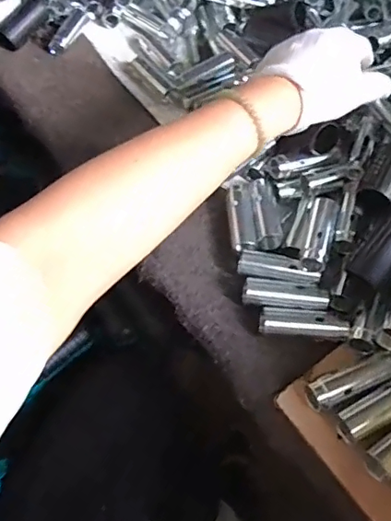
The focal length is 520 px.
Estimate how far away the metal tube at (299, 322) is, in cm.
42.7
